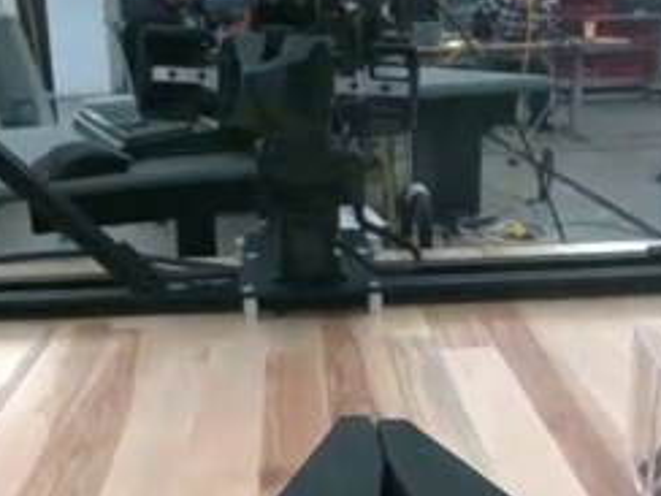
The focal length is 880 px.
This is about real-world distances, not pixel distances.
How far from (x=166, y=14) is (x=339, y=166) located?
0.197m

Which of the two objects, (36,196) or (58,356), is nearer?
(58,356)

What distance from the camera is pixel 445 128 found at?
1249mm

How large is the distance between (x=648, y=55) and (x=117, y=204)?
3.731 metres

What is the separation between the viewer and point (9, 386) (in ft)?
2.003

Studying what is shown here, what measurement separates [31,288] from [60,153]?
11.15 inches

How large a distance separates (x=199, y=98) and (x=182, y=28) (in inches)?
1.86

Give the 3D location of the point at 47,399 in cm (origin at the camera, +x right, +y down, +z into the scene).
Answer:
(-19.2, 10.3, 58.4)

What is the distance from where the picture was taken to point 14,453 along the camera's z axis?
1.677 feet

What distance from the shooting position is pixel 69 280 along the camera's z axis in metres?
0.787

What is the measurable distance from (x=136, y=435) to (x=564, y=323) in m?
0.360

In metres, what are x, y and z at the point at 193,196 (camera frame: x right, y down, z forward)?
(-0.161, -0.059, 1.029)

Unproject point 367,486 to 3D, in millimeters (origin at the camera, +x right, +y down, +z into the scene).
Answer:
(3, 23, 83)

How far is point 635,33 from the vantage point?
4204mm

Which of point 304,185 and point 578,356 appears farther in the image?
point 304,185

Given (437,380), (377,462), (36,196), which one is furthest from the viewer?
(36,196)

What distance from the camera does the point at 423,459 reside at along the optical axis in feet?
0.296

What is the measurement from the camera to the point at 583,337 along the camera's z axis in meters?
0.680

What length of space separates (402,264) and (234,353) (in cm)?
21.0

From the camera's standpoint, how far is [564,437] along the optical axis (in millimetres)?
522

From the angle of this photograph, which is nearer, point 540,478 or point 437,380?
point 540,478

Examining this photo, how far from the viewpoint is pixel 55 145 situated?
3.685ft

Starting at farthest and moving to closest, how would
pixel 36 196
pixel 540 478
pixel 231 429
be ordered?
pixel 36 196 > pixel 231 429 > pixel 540 478
